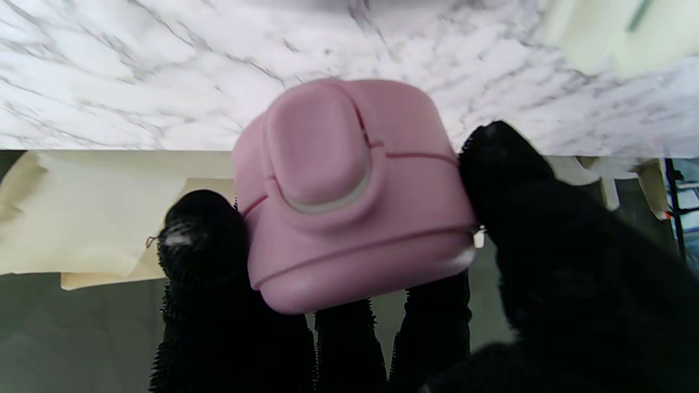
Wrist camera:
If I'm looking through this camera, how far away is the point at [442, 219]?
Options: 2 inches | 3 inches
Answer: 3 inches
how far is it the point at [102, 23] to the point at [382, 261]
Options: 4 inches | 14 inches | 26 inches | 7 inches
Answer: 7 inches
is the point at [371, 192] further away than 2 inches from cam
Options: Yes | No
Answer: Yes
Quick one: depth of the point at [382, 261]?
Options: 3 inches | 2 inches
Answer: 3 inches
Which sits closer to the camera, the point at [633, 165] or the point at [444, 36], in this frame?
Options: the point at [444, 36] | the point at [633, 165]
Answer: the point at [444, 36]
